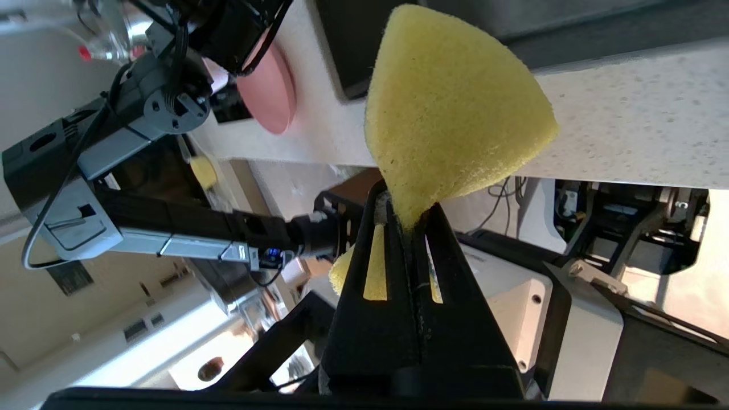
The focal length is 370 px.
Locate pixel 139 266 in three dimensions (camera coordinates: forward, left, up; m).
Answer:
(3.385, 2.105, -0.564)

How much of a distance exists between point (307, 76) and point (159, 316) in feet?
11.276

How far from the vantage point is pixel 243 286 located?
4.674 ft

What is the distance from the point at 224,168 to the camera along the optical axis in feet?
4.411

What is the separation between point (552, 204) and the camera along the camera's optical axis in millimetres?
1140

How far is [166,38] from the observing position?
311 mm

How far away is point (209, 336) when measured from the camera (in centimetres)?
339.3

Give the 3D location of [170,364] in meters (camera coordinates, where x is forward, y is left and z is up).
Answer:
(3.198, 1.721, -1.401)

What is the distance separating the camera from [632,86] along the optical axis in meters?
0.277

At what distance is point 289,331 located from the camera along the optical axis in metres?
0.377

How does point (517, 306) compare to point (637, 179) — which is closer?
point (637, 179)

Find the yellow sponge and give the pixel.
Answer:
(450, 108)

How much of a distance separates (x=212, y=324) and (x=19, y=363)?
1.406 meters

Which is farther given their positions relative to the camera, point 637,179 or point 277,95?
point 277,95

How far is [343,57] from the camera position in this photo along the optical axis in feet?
1.865

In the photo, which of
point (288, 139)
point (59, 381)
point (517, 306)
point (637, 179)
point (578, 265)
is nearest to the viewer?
point (637, 179)

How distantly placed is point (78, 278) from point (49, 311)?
12.35 inches

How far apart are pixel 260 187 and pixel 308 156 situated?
3.440 metres
